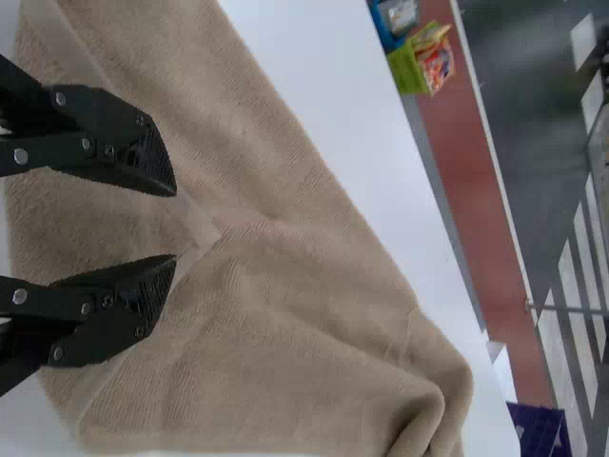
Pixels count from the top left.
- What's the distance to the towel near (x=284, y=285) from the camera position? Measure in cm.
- roughly 27.1 centimeters
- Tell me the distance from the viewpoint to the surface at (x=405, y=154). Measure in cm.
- roughly 41.5 centimeters
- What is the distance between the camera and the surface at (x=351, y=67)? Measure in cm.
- roughly 35.9 centimeters
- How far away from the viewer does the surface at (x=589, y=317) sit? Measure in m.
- roughly 4.756 meters
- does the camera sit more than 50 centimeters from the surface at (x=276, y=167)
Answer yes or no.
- no
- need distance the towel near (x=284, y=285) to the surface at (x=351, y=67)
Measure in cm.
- roughly 22.3 centimeters
